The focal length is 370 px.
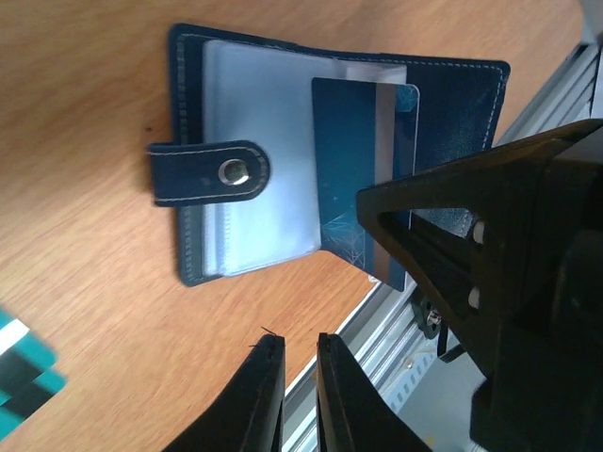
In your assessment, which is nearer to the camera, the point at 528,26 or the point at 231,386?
the point at 231,386

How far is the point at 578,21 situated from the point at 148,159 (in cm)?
46.3

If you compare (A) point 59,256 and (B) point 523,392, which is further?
(A) point 59,256

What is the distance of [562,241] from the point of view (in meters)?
0.072

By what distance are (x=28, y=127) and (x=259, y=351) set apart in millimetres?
98

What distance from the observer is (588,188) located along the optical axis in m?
0.067

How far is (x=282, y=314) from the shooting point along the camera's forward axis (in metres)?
0.213

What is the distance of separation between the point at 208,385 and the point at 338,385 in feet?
0.486

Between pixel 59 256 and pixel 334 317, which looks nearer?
pixel 59 256

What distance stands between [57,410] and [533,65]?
0.432m

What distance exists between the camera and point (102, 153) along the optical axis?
126mm

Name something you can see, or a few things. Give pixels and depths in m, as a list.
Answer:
- blue card (349, 160): 0.156 m

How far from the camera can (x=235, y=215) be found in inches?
6.09

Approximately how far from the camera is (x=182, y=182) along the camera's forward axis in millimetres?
126

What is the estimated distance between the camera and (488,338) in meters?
0.100

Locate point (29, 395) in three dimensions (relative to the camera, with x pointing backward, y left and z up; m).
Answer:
(-0.133, 0.098, -0.063)

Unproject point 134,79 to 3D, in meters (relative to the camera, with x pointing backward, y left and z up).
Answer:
(-0.126, 0.056, 0.049)

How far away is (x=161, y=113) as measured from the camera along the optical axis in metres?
0.135
